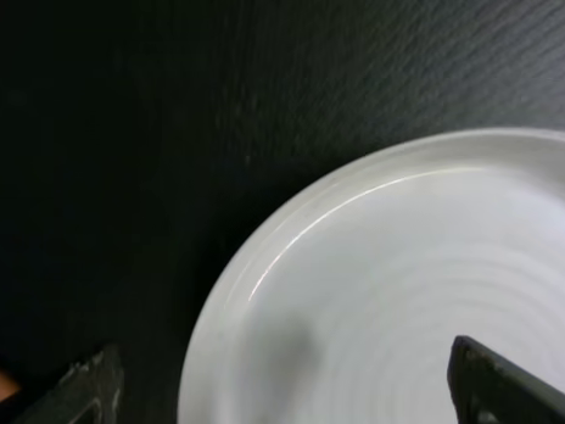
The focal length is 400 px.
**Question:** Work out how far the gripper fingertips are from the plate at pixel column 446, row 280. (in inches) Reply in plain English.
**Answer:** About 2.7 inches straight-line.

